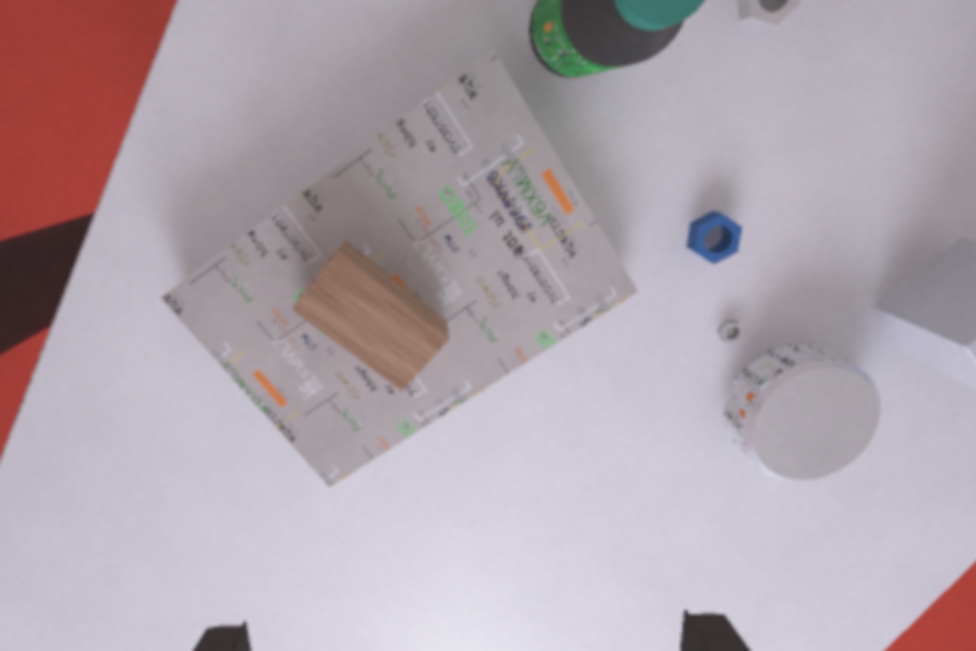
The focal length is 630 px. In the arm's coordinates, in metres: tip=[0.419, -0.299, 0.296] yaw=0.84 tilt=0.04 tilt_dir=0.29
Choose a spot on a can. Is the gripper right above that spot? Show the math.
Can: at (802, 411)
Going straight down, the gripper lands at: (438, 293)
Error right in the image: about 0.218 m
Error up in the image: about -0.081 m
Image right, in the arm's axes = (cos(yaw), sin(yaw)) = (cos(0.84), sin(0.84)) = (0.667, 0.745)
Image up, in the arm's axes = (-sin(yaw), cos(yaw)) = (-0.745, 0.667)
Move = error right * image right + error up * image up = 0.218 * (0.667, 0.745) + (-0.081) * (-0.745, 0.667) = (0.206, 0.108) m
New position = tip + move = (0.419, -0.299) + (0.206, 0.108) = (0.625, -0.191) m
Distance to move = sqrt(0.206^2 + 0.108^2) = 0.233 m
Lined up (within 0.02 m)? 0.233 >= 0.02, so no
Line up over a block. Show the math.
Block: at (374, 316)
Going straight down, the gripper lands at: (438, 293)
Error right in the image: about -0.034 m
Error up in the image: about -0.002 m
Image right, in the arm's axes = (cos(yaw), sin(yaw)) = (cos(0.84), sin(0.84)) = (0.667, 0.745)
Image up, in the arm's axes = (-sin(yaw), cos(yaw)) = (-0.745, 0.667)
Move = error right * image right + error up * image up = -0.034 * (0.667, 0.745) + (-0.002) * (-0.745, 0.667) = (-0.021, -0.027) m
New position = tip + move = (0.419, -0.299) + (-0.021, -0.027) = (0.398, -0.326) m
Distance to move = sqrt((-0.021)^2 + (-0.027)^2) = 0.034 m
Lined up before moving (within 0.02 m)? 0.034 >= 0.02, so no
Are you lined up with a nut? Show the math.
Nut: at (726, 241)
Going straight down, the gripper lands at: (438, 293)
Error right in the image: about 0.171 m
Error up in the image: about 0.019 m
Image right, in the arm's axes = (cos(yaw), sin(yaw)) = (cos(0.84), sin(0.84)) = (0.667, 0.745)
Image up, in the arm's axes = (-sin(yaw), cos(yaw)) = (-0.745, 0.667)
Move = error right * image right + error up * image up = 0.171 * (0.667, 0.745) + 0.019 * (-0.745, 0.667) = (0.100, 0.140) m
New position = tip + move = (0.419, -0.299) + (0.100, 0.140) = (0.519, -0.159) m
Distance to move = sqrt(0.100^2 + 0.140^2) = 0.172 m
Lined up (within 0.02 m)? 0.172 >= 0.02, so no
